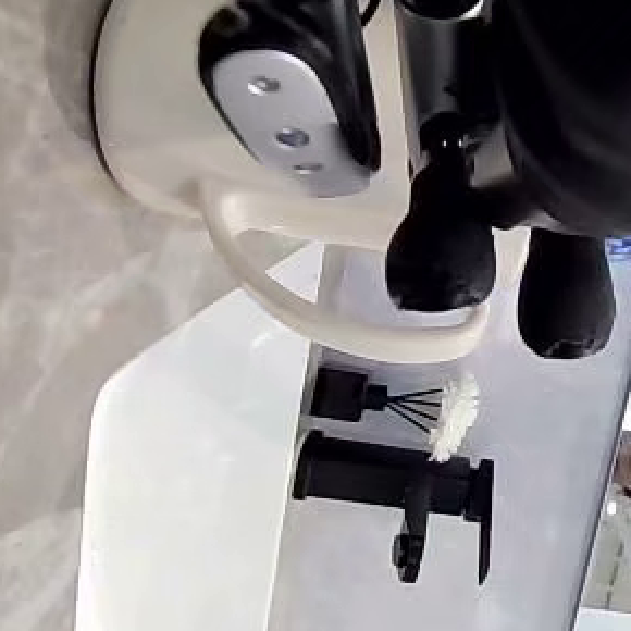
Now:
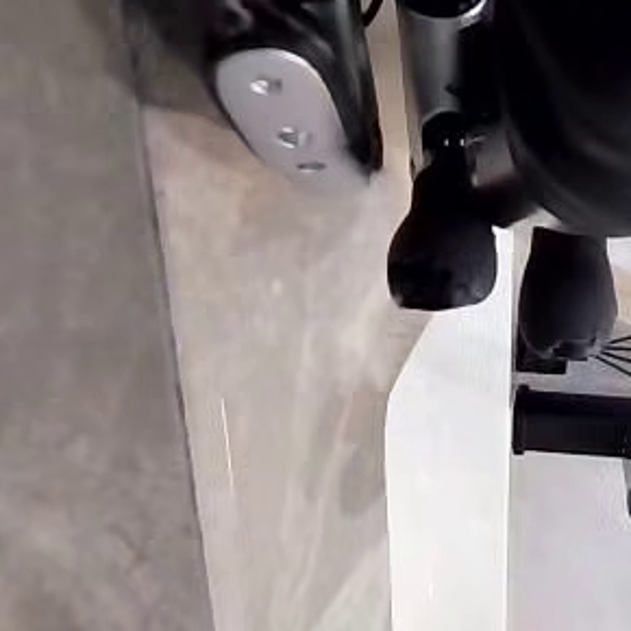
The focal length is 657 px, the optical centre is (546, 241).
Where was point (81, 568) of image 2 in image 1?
out of view
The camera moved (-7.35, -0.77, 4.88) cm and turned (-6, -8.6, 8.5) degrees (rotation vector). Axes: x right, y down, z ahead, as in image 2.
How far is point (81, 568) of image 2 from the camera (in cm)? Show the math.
Match in image 1: out of view, so can't triangulate
Depth ≈ 9.4 cm
